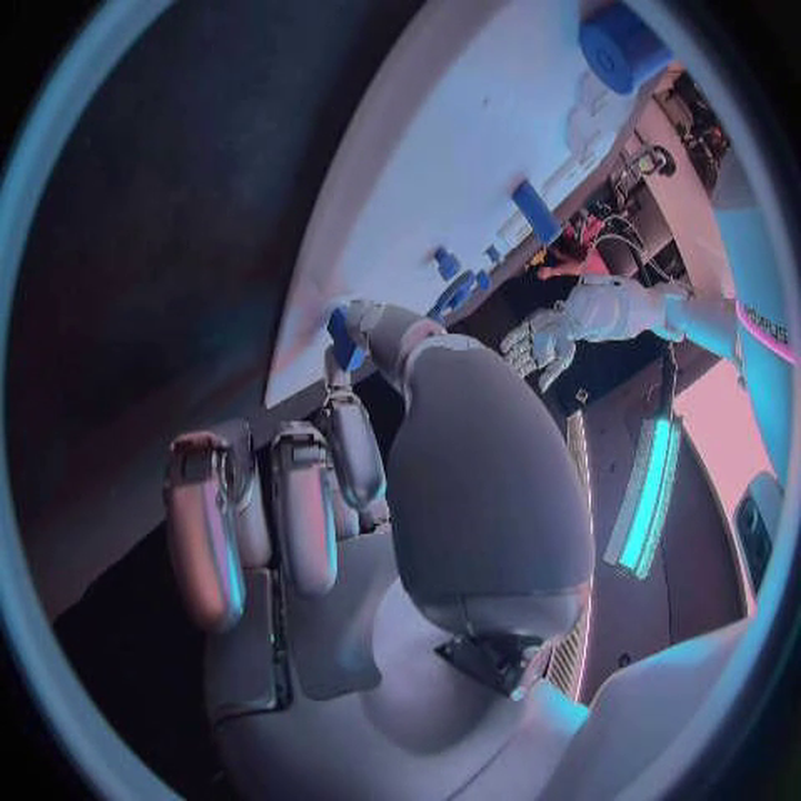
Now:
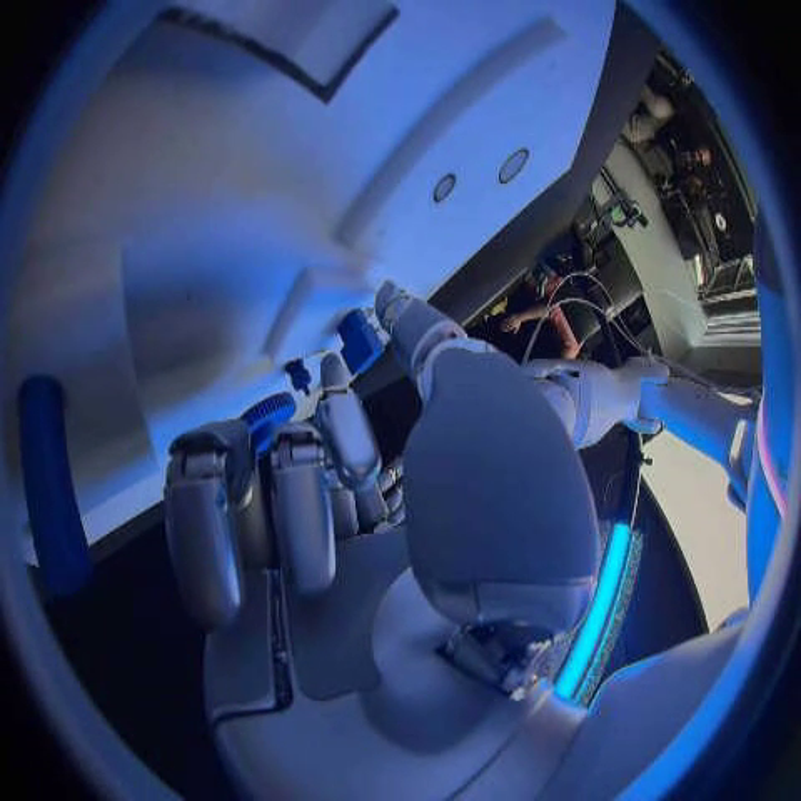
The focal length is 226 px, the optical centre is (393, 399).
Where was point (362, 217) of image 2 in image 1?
[552, 183]
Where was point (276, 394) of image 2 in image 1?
[470, 269]
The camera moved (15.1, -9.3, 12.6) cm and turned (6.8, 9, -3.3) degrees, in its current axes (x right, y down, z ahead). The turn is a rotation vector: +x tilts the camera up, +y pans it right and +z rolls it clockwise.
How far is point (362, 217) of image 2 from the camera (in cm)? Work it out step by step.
Match in image 1: (552, 183)
Lens distortion: too large to triangulate
Depth by eye ≈ 6.9 cm
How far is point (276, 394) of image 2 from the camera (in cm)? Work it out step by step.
Match in image 1: (470, 269)
Lens distortion: too large to triangulate
Depth by eye ≈ 16.0 cm
